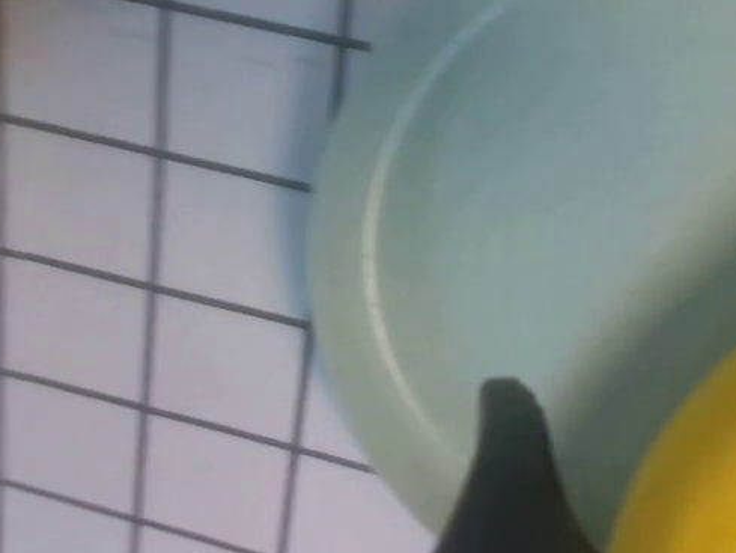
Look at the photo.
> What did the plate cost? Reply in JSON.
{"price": null, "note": "can't tell from the photo"}
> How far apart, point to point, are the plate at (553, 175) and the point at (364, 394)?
~81 mm
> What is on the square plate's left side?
The plate is round, not square, and to its left is a white surface with dark grid lines.
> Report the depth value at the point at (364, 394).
~260 mm
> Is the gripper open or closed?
Can't tell from this view
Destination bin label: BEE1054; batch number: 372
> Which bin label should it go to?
BEE1054
